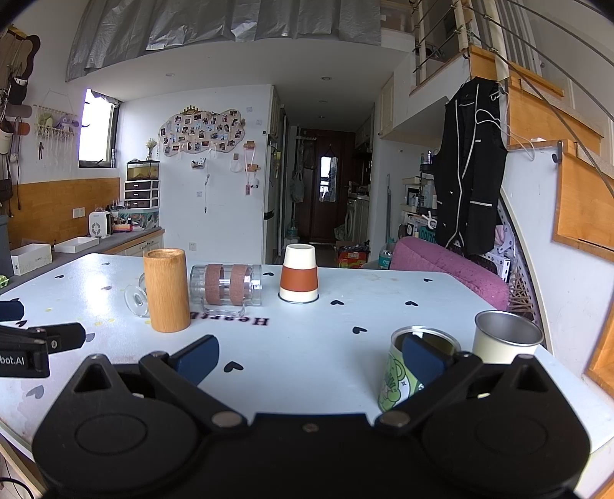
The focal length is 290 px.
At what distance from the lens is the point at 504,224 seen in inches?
29.55

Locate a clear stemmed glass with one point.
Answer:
(136, 298)

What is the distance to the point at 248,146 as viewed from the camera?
244.3 cm

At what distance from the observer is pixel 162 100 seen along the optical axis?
2264mm

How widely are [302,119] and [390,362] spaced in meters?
4.046

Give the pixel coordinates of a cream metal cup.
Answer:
(507, 338)

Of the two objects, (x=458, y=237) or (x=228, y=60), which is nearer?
(x=458, y=237)

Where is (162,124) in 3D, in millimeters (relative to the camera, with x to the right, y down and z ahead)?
(-1524, -1440, 2338)

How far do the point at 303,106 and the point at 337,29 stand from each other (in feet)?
5.825

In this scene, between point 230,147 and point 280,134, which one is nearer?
point 230,147

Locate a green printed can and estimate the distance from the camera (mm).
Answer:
[393, 379], 253 mm

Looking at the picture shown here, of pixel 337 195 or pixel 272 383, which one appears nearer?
pixel 272 383

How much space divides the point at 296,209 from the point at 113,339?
430.5 centimetres

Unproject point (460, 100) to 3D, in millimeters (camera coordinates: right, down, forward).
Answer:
(580, -652, 873)

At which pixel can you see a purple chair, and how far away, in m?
(453,265), 0.844 m

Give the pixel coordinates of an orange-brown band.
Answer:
(299,273)

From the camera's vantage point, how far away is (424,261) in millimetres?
1016

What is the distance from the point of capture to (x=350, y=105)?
2.832 meters

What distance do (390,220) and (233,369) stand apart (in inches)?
92.93

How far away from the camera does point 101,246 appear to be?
1720mm

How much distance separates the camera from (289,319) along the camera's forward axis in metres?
0.479

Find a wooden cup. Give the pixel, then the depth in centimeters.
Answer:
(166, 290), 38.0 centimeters

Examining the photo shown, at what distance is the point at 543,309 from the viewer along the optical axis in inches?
21.37
